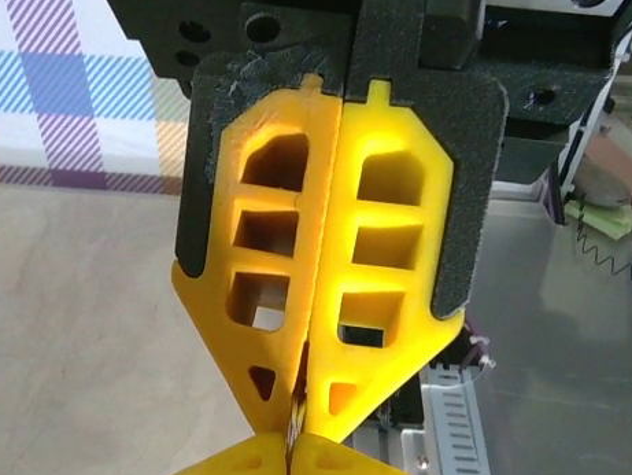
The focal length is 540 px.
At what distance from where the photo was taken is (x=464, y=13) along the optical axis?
92 mm

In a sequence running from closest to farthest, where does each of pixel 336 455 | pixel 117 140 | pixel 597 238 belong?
pixel 336 455 < pixel 597 238 < pixel 117 140

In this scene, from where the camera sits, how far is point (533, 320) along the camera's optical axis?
0.586 m

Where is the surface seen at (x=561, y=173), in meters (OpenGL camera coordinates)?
(0.331, 0.085, -0.751)

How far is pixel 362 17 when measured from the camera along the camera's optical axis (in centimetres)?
9.3

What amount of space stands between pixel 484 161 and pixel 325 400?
4.9cm

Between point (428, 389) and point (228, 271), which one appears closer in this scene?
point (228, 271)

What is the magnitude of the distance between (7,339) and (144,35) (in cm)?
50.3

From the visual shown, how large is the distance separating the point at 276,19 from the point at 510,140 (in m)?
0.066

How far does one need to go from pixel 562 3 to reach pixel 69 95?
0.763 metres

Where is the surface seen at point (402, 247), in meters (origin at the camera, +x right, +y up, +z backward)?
(0.015, -0.002, -0.097)

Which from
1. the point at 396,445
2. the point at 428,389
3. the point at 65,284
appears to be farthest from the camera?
the point at 65,284

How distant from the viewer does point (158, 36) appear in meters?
0.113

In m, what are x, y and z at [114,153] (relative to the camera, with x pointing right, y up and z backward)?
(-0.301, 0.126, -0.791)

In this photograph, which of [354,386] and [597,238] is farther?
[597,238]

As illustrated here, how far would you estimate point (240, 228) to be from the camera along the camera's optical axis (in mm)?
96

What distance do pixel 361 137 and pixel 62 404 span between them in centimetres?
46.3

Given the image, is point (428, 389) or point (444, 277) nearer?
point (444, 277)

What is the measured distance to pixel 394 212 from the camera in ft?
0.306

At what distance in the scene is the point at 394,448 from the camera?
44.9 centimetres

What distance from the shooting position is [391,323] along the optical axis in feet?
0.324

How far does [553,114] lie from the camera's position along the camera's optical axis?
0.414 ft

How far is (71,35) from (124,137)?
0.151 m
